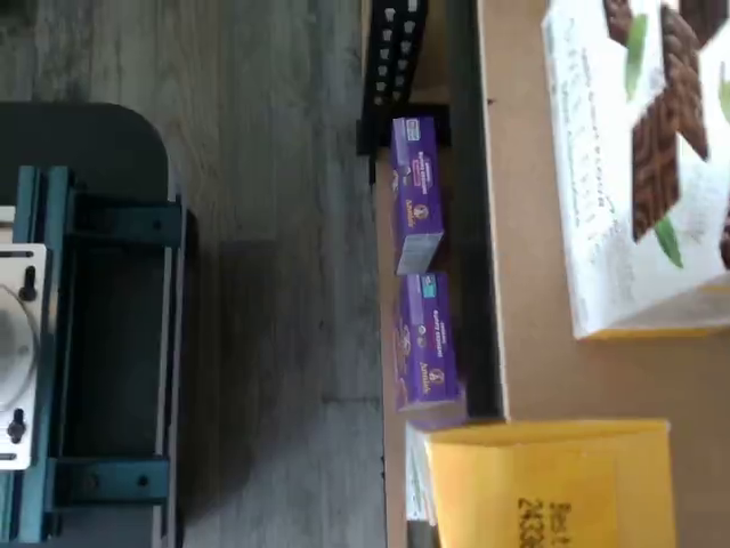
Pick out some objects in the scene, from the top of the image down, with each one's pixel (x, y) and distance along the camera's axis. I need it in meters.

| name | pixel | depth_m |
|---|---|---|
| black perforated metal post | [396, 26] | 0.750 |
| purple box | [416, 218] | 0.767 |
| white snack box | [629, 273] | 0.226 |
| purple box | [426, 372] | 0.727 |

